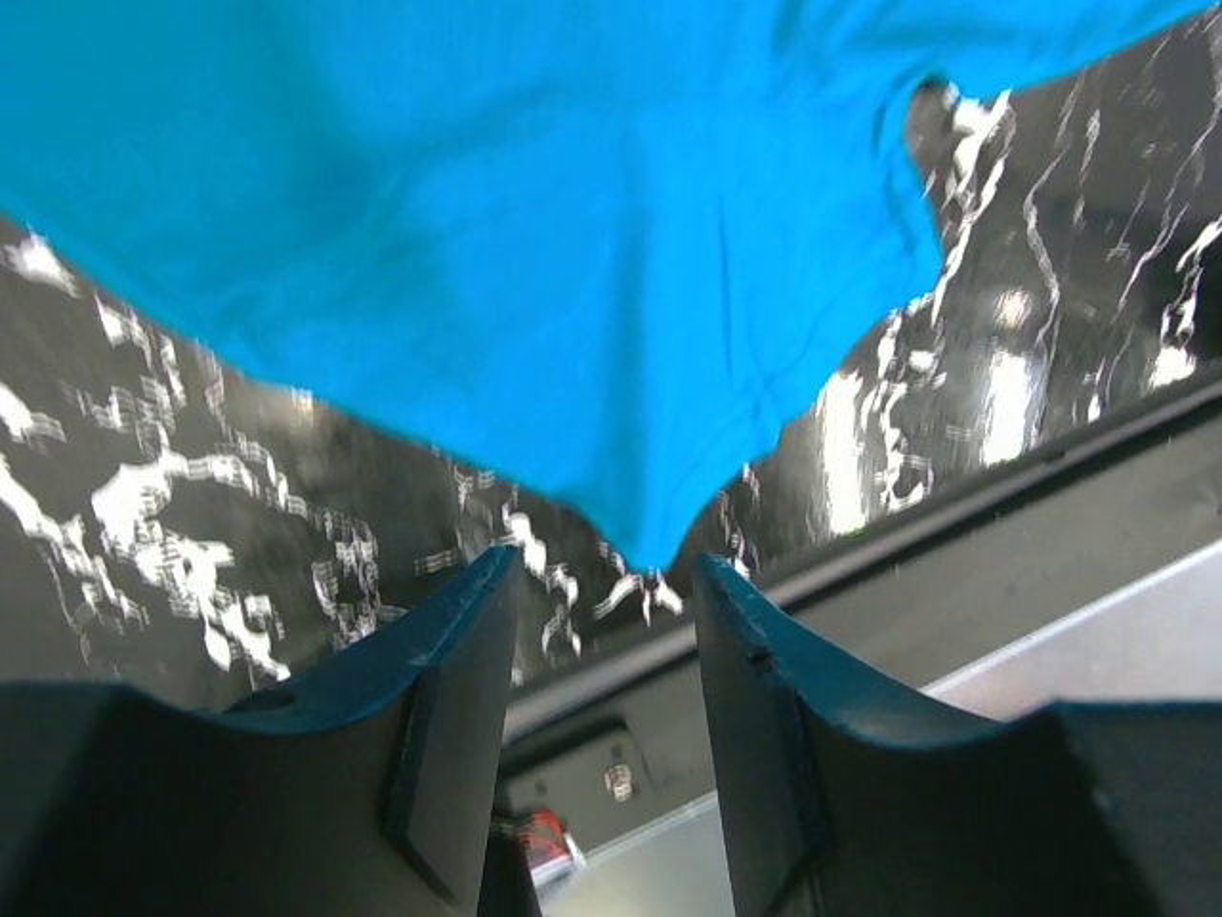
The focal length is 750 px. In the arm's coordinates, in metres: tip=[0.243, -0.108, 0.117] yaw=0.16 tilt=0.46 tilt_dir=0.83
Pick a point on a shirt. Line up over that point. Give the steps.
Shirt: pixel (537, 230)
Going straight down, the gripper lands at: (485, 348)
Offset right in the image ≈ 0.018 m
Offset up in the image ≈ 0.036 m
Image right, in the arm's axes = (cos(yaw), sin(yaw)) = (cos(0.16), sin(0.16)) = (0.987, 0.159)
Image up, in the arm's axes = (-sin(yaw), cos(yaw)) = (-0.159, 0.987)
Move = offset right × image right + offset up × image up = 0.018 × (0.987, 0.159) + 0.036 × (-0.159, 0.987) = (0.012, 0.038) m
New position = tip + move = (0.243, -0.108) + (0.012, 0.038) = (0.255, -0.070) m
Length of the move = √(0.012² + 0.038²) = 0.040 m
Lined up already (within 0.02 m)? 0.040 ≥ 0.02, so no
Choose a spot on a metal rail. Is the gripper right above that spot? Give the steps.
Metal rail: pixel (1070, 575)
Going straight down, the gripper lands at: (485, 348)
Offset right in the image ≈ 0.331 m
Offset up in the image ≈ -0.195 m
Image right, in the arm's axes = (cos(yaw), sin(yaw)) = (cos(0.16), sin(0.16)) = (0.987, 0.159)
Image up, in the arm's axes = (-sin(yaw), cos(yaw)) = (-0.159, 0.987)
Move = offset right × image right + offset up × image up = 0.331 × (0.987, 0.159) + (-0.195) × (-0.159, 0.987) = (0.358, -0.140) m
New position = tip + move = (0.243, -0.108) + (0.358, -0.140) = (0.601, -0.248) m
Length of the move = √(0.358² + (-0.140)²) = 0.384 m
Lined up (within 0.02 m)? 0.384 ≥ 0.02, so no
